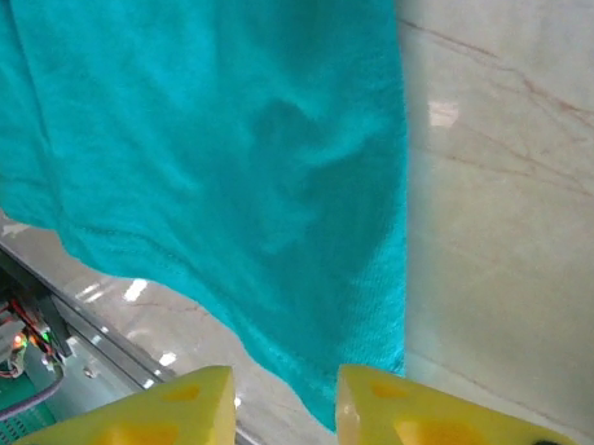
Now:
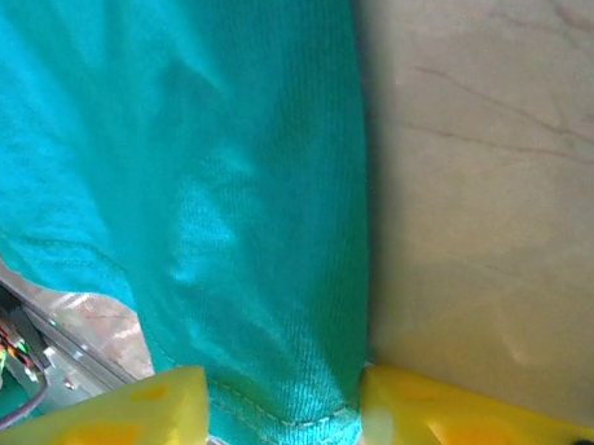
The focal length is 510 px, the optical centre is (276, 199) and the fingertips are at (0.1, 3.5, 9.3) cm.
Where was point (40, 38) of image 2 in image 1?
[139, 62]
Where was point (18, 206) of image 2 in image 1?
[88, 199]
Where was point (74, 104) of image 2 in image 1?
[158, 115]
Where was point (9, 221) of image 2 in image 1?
[78, 212]
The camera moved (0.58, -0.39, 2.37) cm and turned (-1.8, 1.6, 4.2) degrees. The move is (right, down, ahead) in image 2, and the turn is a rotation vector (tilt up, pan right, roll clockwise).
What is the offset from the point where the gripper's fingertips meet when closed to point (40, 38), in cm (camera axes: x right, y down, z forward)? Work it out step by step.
In image 1: (139, 62)
Lens distortion: small
Without the rotation = (139, 62) rotated by (1.8, -1.6, -4.2) degrees = (112, 55)
Disparity in x = 112 - 40 = 72 px
Pixels from centre = 112 - 276 = -164 px
Depth = (focal length * move right - pixels from centre * move ahead) / disparity = (510 * 0.58 - (-164) * 2.37) / 72 = (295.8 - (-388.68)) / 72 = 684.48 / 72 = 9.5 cm
Right of the camera = (x - centre x) * depth / focal length = (40 - 276) * 9.5 / 510 = -4.4 cm
Down from the camera = (y - centre y) * depth / focal length = (38 - 199) * 9.5 / 510 = -3.0 cm
From the fingertips = (right, down, depth) - fingertips = (-4.4, -3.0, 9.5) - (0.1, 3.5, 9.3) = (-4.5, -6.5, 0.2) cm
Would closing now pinch that exact spot? no
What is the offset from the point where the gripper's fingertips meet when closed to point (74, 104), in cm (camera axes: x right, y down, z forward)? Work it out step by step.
In image 1: (158, 115)
Lens distortion: small
Without the rotation = (158, 115) rotated by (1.8, -1.6, -4.2) degrees = (136, 107)
Disparity in x = 136 - 74 = 62 px
Pixels from centre = 136 - 276 = -140 px
Depth = (focal length * move right - pixels from centre * move ahead) / disparity = (510 * 0.58 - (-140) * 2.37) / 62 = (295.8 - (-331.8)) / 62 = 627.6 / 62 = 10.1 cm
Right of the camera = (x - centre x) * depth / focal length = (74 - 276) * 10.1 / 510 = -4.0 cm
Down from the camera = (y - centre y) * depth / focal length = (104 - 199) * 10.1 / 510 = -1.9 cm
From the fingertips = (right, down, depth) - fingertips = (-4.0, -1.9, 10.1) - (0.1, 3.5, 9.3) = (-4.1, -5.4, 0.8) cm
Would closing now pinch that exact spot? no
